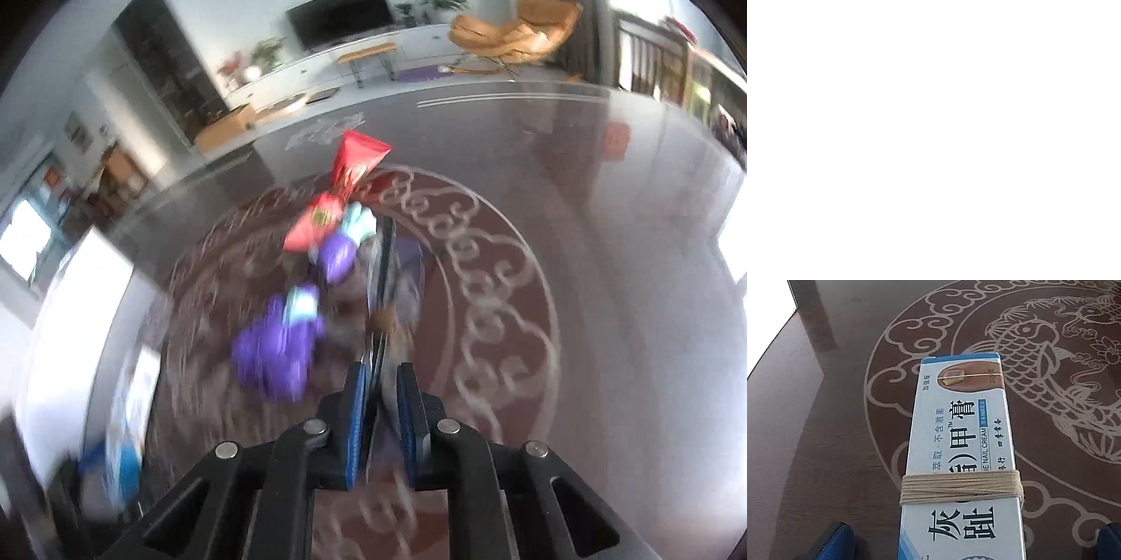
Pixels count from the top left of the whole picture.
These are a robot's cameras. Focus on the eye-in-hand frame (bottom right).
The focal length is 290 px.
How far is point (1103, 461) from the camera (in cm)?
13.6
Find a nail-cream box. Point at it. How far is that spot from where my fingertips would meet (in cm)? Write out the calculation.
Where the fingertips would meet: at (973, 517), depth ≈ 13.1 cm
Nail-cream box: at (965, 510), depth ≈ 9.3 cm
Forward = object depth − fingertip depth = 9.3 − 13.1 = -3.8 cm
Right of the fingertips ≈ -0.3 cm
Down from the fingertips ≈ -1.2 cm
Distance = √(forward² + right² + down²) = √((-3.8)² + (-0.3)² + (-1.2)²) = 4.0 cm
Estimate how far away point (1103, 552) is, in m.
0.103
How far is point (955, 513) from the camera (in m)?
0.093
